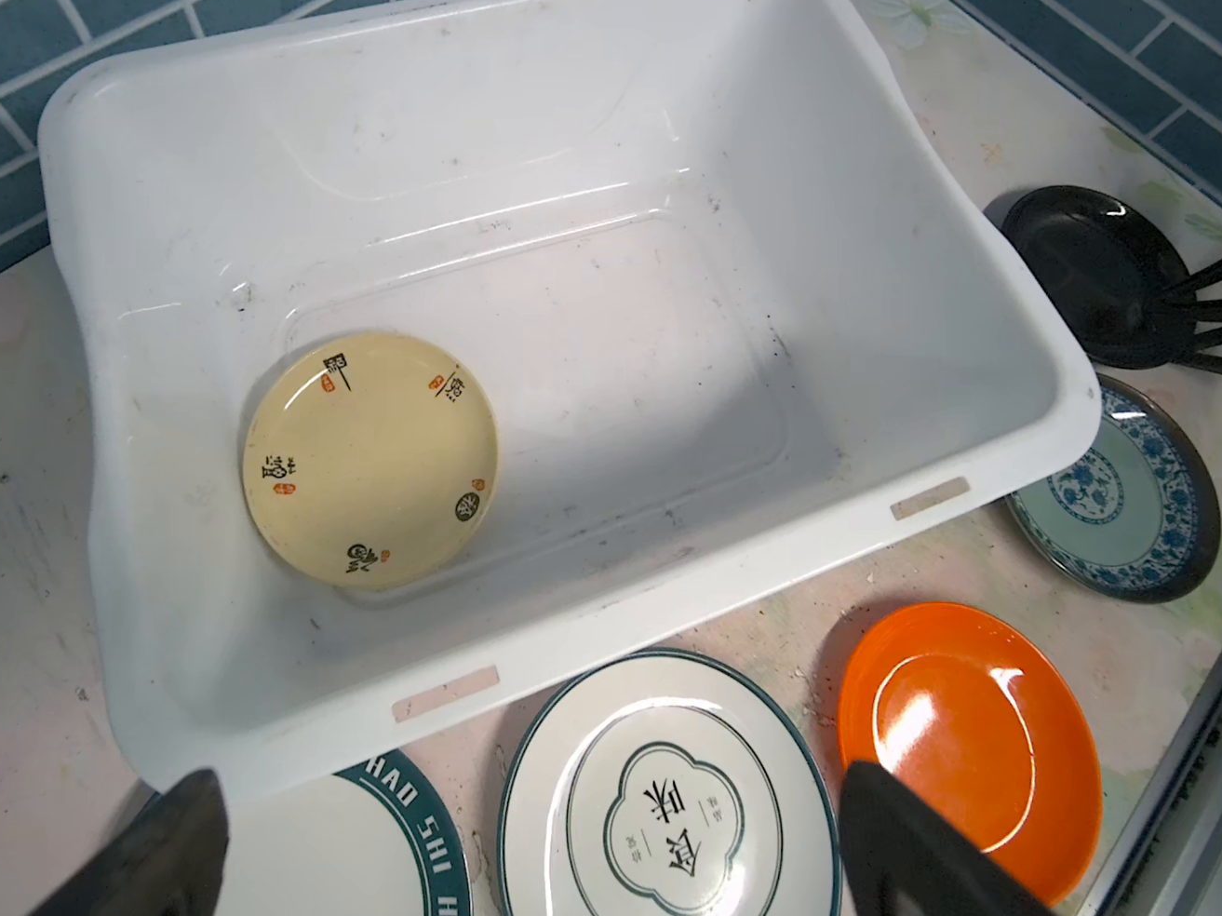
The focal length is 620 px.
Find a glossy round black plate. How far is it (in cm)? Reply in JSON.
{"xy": [1102, 261], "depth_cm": 49.3}
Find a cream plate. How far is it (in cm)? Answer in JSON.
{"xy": [369, 455], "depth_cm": 38.7}
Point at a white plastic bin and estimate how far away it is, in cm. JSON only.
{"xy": [611, 176], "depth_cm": 46.3}
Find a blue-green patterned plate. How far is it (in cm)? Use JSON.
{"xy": [1126, 521], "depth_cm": 42.2}
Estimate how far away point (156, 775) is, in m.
0.204
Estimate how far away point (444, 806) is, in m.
0.320
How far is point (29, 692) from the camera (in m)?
0.340
